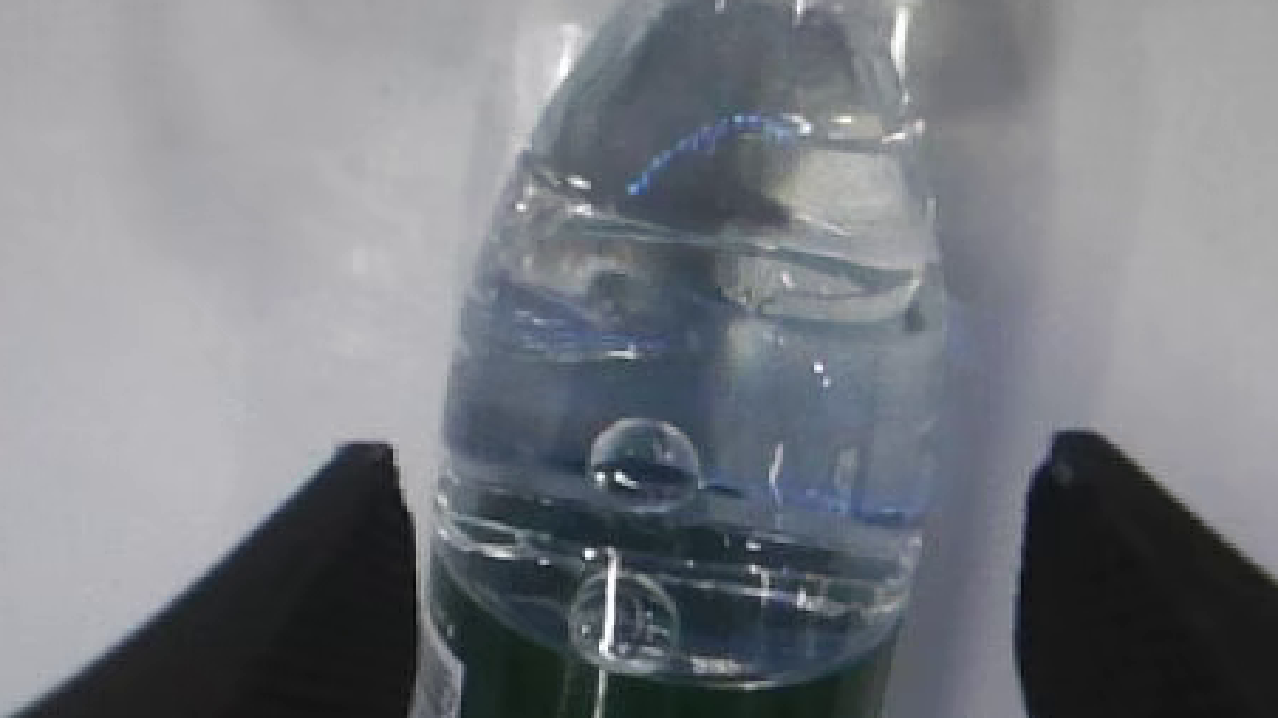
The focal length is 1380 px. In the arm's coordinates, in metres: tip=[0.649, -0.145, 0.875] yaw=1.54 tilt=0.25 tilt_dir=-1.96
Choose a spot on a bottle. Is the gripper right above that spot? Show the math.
Bottle: at (694, 397)
Going straight down, the gripper lands at: (760, 343)
Gap right in the image ≈ -0.006 m
Gap up in the image ≈ -0.006 m
Image right, in the arm's axes = (cos(yaw), sin(yaw)) = (cos(1.54), sin(1.54)) = (0.031, 1.000)
Image up, in the arm's axes = (-sin(yaw), cos(yaw)) = (-1.000, 0.031)
Move = gap right × image right + gap up × image up = -0.006 × (0.031, 1.000) + (-0.006) × (-1.000, 0.031) = (0.006, -0.006) m
Goal = tip + move = (0.649, -0.145) + (0.006, -0.006) = (0.655, -0.151) m
Length of the move = √(0.006² + (-0.006)²) = 0.008 m
Lined up (within 0.02 m)? 0.008 < 0.02, so yes
